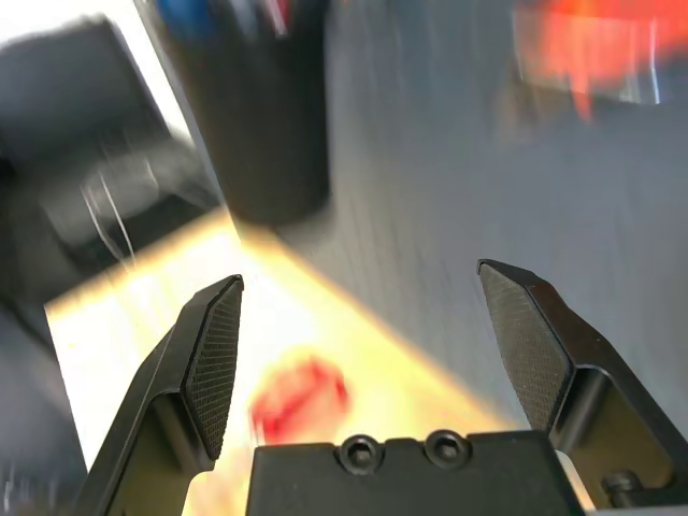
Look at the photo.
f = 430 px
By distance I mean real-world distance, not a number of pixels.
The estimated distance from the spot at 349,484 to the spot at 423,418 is 0.33 m.
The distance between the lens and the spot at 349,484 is 0.06 m.
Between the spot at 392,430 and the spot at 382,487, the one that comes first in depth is the spot at 382,487.
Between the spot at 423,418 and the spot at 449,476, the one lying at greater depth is the spot at 423,418.
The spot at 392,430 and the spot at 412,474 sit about 0.32 m from each other.
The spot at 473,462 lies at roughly 0.06 m from the camera.
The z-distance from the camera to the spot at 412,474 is 0.06 m.
